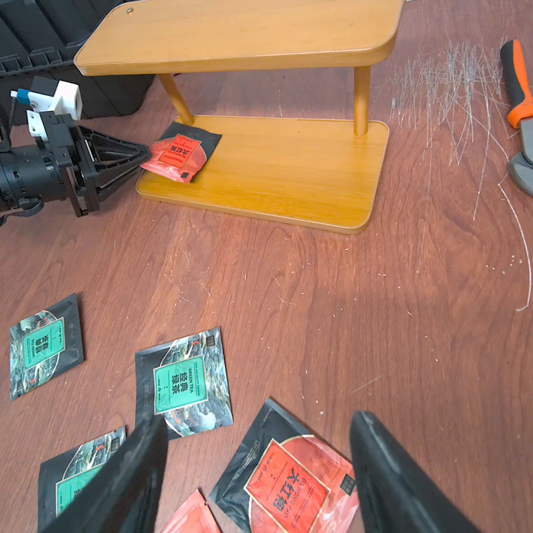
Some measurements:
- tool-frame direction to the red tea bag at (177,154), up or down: Up
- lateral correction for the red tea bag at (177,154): Left
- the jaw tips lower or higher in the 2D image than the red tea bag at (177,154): Lower
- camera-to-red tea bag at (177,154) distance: 15.1 inches
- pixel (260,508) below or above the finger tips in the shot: Below
